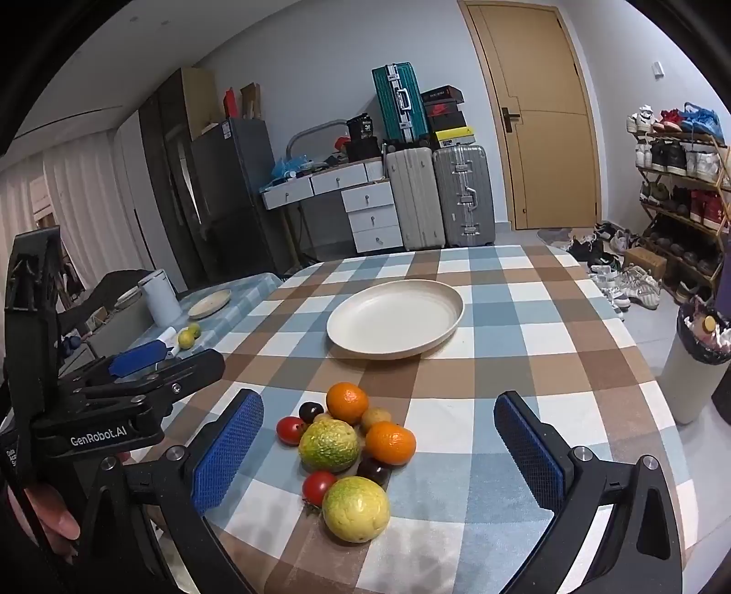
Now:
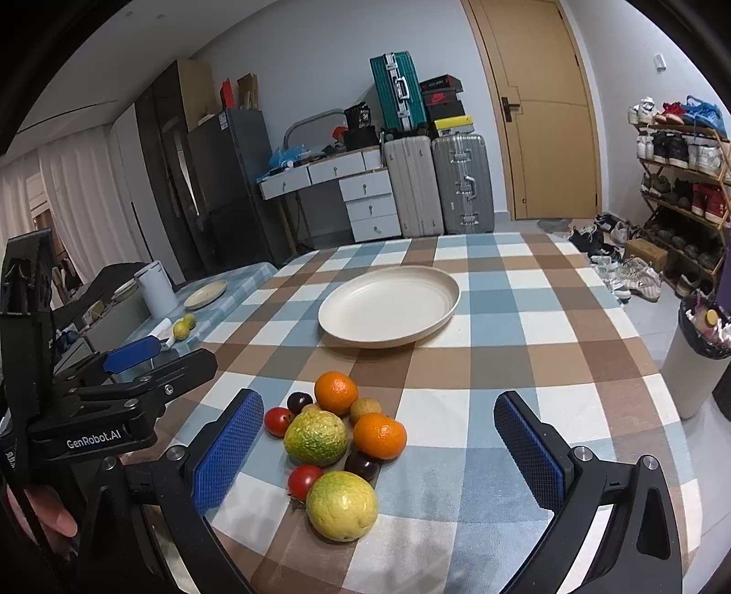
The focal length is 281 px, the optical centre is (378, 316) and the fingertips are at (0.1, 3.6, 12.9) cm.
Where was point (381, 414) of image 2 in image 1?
[391, 422]
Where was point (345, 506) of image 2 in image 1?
[361, 509]
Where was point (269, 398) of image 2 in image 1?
[279, 407]
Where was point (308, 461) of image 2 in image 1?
[321, 467]
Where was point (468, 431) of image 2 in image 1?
[473, 437]
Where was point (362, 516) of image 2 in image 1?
[377, 517]
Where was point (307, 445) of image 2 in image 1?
[322, 452]
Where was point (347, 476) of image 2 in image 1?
[361, 481]
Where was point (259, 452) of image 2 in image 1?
[272, 459]
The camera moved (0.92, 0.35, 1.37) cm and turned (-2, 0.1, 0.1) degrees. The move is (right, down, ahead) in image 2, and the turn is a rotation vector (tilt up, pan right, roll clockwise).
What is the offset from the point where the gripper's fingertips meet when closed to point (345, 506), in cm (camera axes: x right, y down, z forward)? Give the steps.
Same point in image 1: (361, 509)
Lens distortion: too large to triangulate
Depth by eye: about 15.1 cm
Right of the camera: about -2.1 cm
Down from the camera: about 12.4 cm
From the fingertips = (right, down, depth) - fingertips = (-2.1, 12.4, 15.1) - (0.1, 3.6, 12.9) = (-2.2, 8.8, 2.2) cm
Between the fingers? no
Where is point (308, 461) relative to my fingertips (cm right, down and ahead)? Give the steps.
Same point in image 1: (321, 467)
Lens distortion: too large to triangulate
Depth by eye: about 21.2 cm
Right of the camera: about -6.0 cm
Down from the camera: about 12.4 cm
From the fingertips = (right, down, depth) - fingertips = (-6.0, 12.4, 21.2) - (0.1, 3.6, 12.9) = (-6.1, 8.8, 8.3) cm
Between the fingers? no
